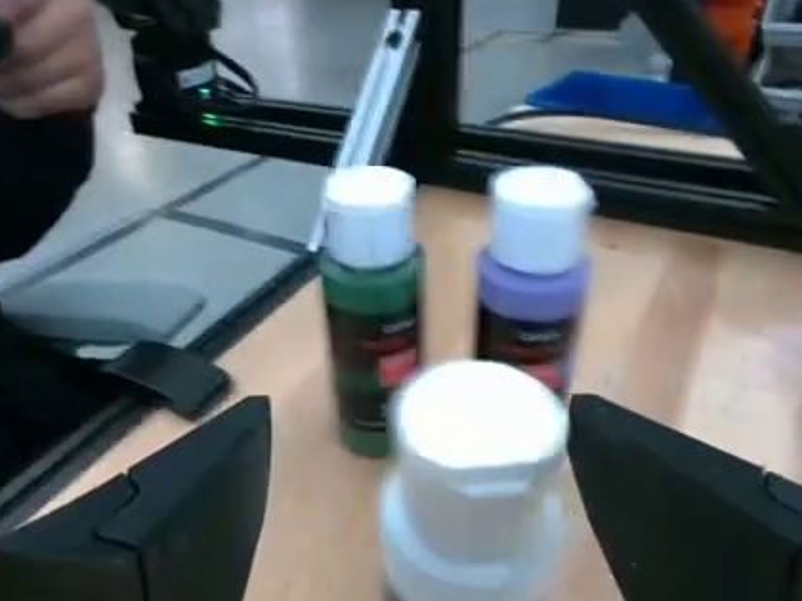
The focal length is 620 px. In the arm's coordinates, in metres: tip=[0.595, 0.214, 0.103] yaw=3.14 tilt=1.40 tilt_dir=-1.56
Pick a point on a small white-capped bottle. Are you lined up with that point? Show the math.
Small white-capped bottle: at (476, 493)
Spot straight below the gripper: (417, 420)
Error right in the picture ≈ 0.007 m
Error up in the picture ≈ -0.018 m
Picture right, in the arm's axes = (cos(yaw), sin(yaw)) = (cos(3.14), sin(3.14)) = (-1.000, 0.002)
Picture up, in the arm's axes = (-sin(yaw), cos(yaw)) = (-0.002, -1.000)
Move = error right × picture right + error up × picture up = 0.007 × (-1.000, 0.002) + (-0.018) × (-0.002, -1.000) = (-0.007, 0.018) m
Target = tip + move = (0.595, 0.214) + (-0.007, 0.018) = (0.588, 0.232) m
Length of the move = √((-0.007)² + 0.018²) = 0.019 m
Lined up (within 0.02 m)? 0.019 < 0.02, so yes
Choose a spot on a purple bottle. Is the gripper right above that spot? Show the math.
Purple bottle: at (531, 281)
Spot straight below the gripper: (417, 420)
Error right in the picture ≈ 0.038 m
Error up in the picture ≈ 0.072 m
Picture right, in the arm's axes = (cos(yaw), sin(yaw)) = (cos(3.14), sin(3.14)) = (-1.000, 0.002)
Picture up, in the arm's axes = (-sin(yaw), cos(yaw)) = (-0.002, -1.000)
Move = error right × picture right + error up × picture up = 0.038 × (-1.000, 0.002) + 0.072 × (-0.002, -1.000) = (-0.038, -0.072) m
Target = tip + move = (0.595, 0.214) + (-0.038, -0.072) = (0.557, 0.142) m
Length of the move = √((-0.038)² + (-0.072)²) = 0.081 m
Lined up (within 0.02 m)? 0.081 ≥ 0.02, so no
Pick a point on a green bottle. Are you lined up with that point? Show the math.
Green bottle: at (371, 315)
Spot straight below the gripper: (417, 420)
Error right in the picture ≈ -0.008 m
Error up in the picture ≈ 0.077 m
Picture right, in the arm's axes = (cos(yaw), sin(yaw)) = (cos(3.14), sin(3.14)) = (-1.000, 0.002)
Picture up, in the arm's axes = (-sin(yaw), cos(yaw)) = (-0.002, -1.000)
Move = error right × picture right + error up × picture up = -0.008 × (-1.000, 0.002) + 0.077 × (-0.002, -1.000) = (0.008, -0.077) m
Target = tip + move = (0.595, 0.214) + (0.008, -0.077) = (0.603, 0.137) m
Length of the move = √(0.008² + (-0.077)²) = 0.077 m
Lined up (within 0.02 m)? 0.077 ≥ 0.02, so no
